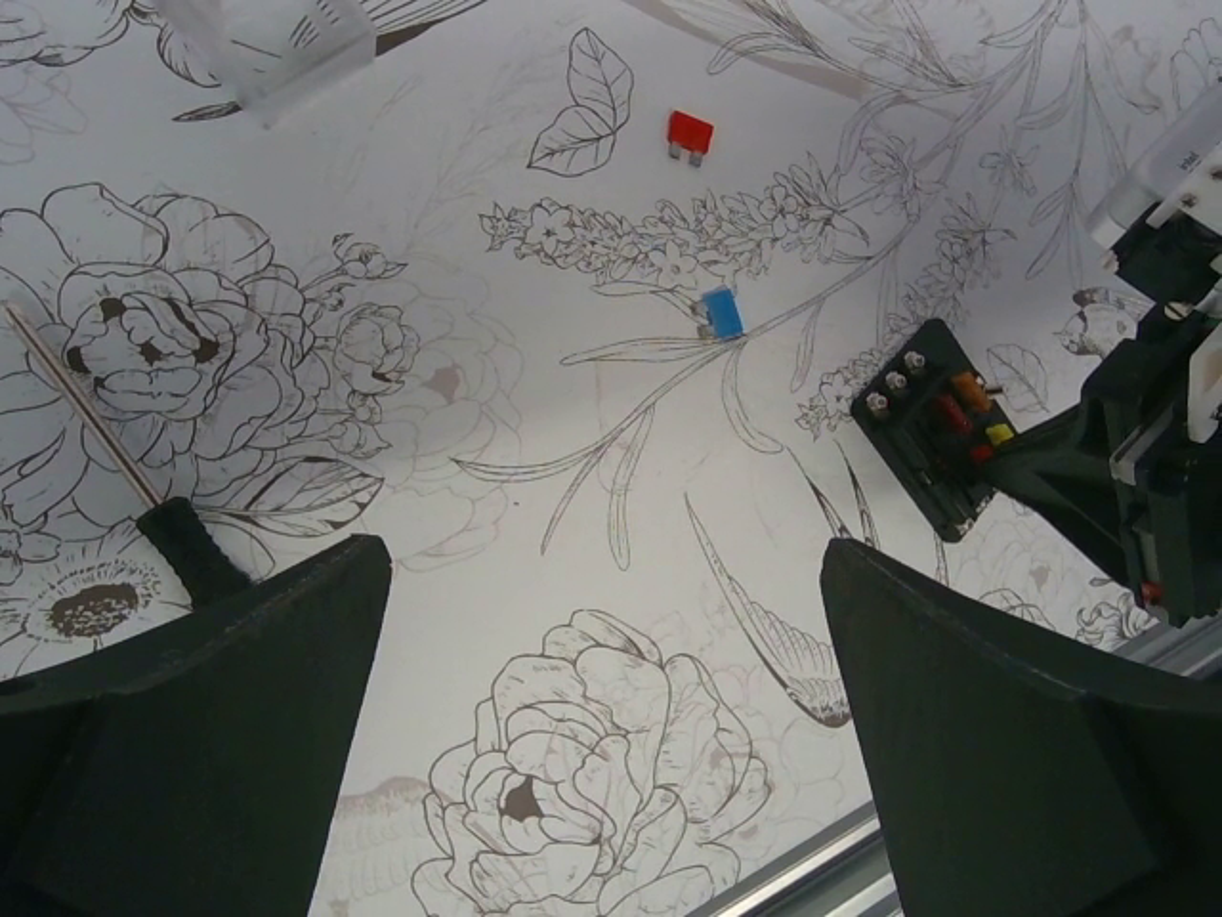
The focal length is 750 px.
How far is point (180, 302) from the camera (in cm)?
23.9
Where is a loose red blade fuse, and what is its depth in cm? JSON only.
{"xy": [688, 130], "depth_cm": 31.0}
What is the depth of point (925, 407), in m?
0.32
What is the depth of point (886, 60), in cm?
35.7
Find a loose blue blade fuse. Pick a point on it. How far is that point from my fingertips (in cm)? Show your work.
Where the fingertips would meet: pixel (580, 551), depth ≈ 15.0 cm
Loose blue blade fuse: pixel (720, 316), depth ≈ 31.1 cm
Ahead = object depth - fingertip depth = 31.1 - 15.0 = 16.1 cm
Right of the fingertips ≈ 5.2 cm
Down from the fingertips ≈ -7.8 cm
Straight-line distance = sqrt(ahead^2 + right^2 + down^2) = sqrt(16.1^2 + 5.2^2 + (-7.8)^2) = 18.6 cm
